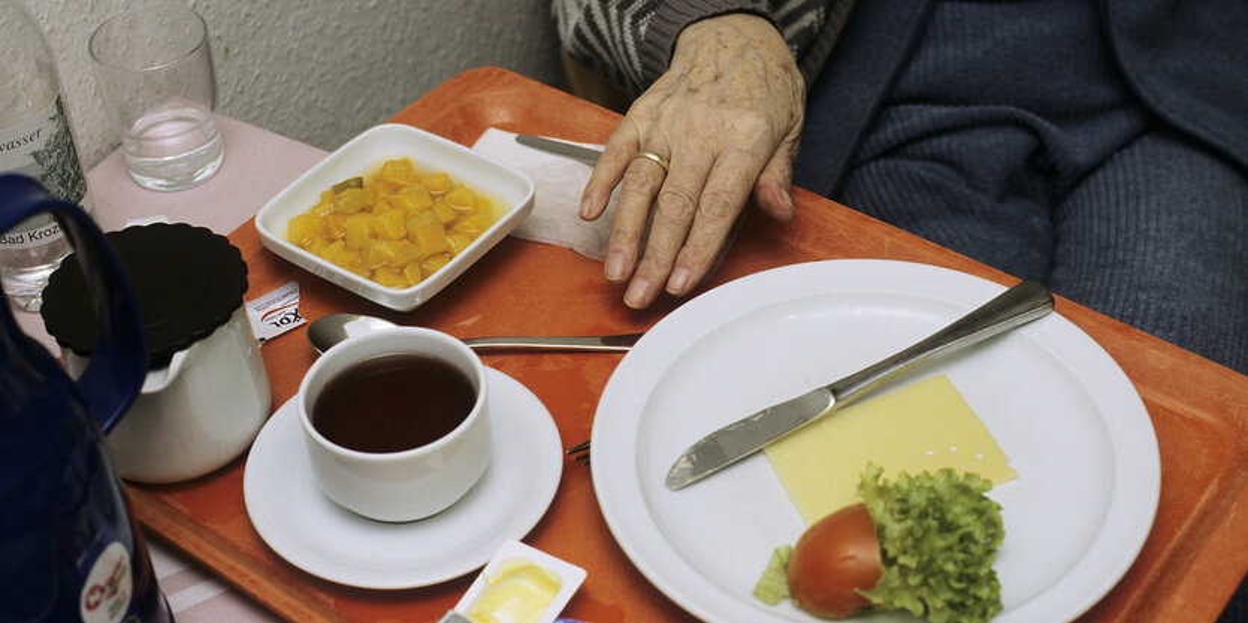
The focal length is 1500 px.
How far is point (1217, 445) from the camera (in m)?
0.67
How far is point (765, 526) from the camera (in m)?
0.63
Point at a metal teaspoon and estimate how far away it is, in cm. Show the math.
Pixel: (368, 323)
Endpoints: (308, 329), (631, 347)
Span in pixels = √((631 - 308)² + (347 - 329)²) = 324 px
Physical span ≈ 15.1 cm
Depth = focal length × physical span / span in pixels = 1500 × 15.1 / 324 = 69.9 cm
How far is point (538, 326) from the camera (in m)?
0.73
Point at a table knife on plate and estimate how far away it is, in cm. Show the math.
Pixel: (855, 386)
Endpoints: (667, 475), (1046, 290)
Span in pixels = √((1046 - 667)² + (475 - 290)²) = 422 px
Physical span ≈ 18.7 cm
Depth = focal length × physical span / span in pixels = 1500 × 18.7 / 422 = 66.5 cm
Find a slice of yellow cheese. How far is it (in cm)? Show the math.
Pixel: (884, 444)
Endpoints: (773, 468), (982, 423)
Span in pixels = √((982 - 773)² + (468 - 423)²) = 214 px
Physical span ≈ 9.3 cm
Depth = focal length × physical span / span in pixels = 1500 × 9.3 / 214 = 65.2 cm
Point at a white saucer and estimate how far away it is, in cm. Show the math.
Pixel: (413, 541)
Endpoints: (257, 526), (559, 475)
Span in pixels = √((559 - 257)² + (526 - 475)²) = 306 px
Physical span ≈ 12.5 cm
Depth = focal length × physical span / span in pixels = 1500 × 12.5 / 306 = 61.3 cm
